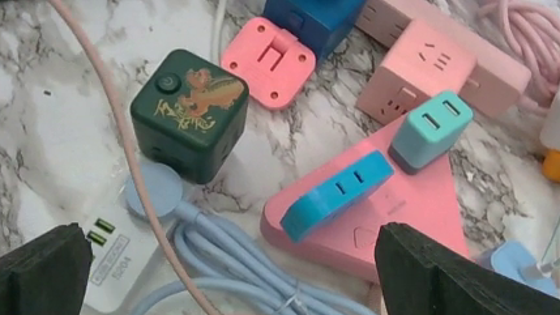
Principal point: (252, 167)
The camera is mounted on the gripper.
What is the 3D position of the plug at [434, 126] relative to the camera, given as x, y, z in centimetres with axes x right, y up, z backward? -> (11.1, 2.5, -31.5)
